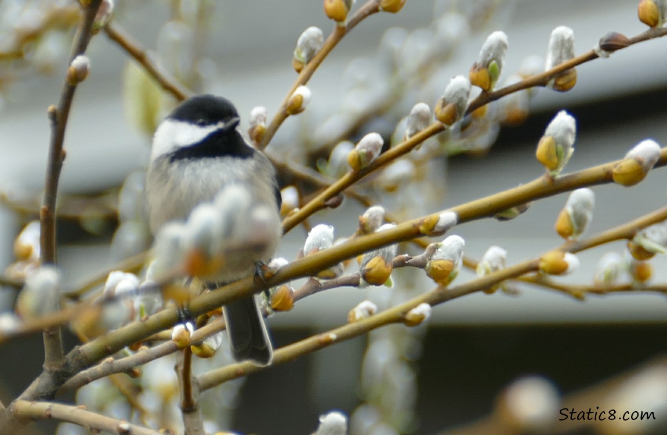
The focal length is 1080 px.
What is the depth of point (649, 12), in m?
0.328
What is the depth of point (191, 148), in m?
0.464
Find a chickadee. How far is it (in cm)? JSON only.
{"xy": [196, 181], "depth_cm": 44.5}
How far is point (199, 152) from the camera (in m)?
0.463
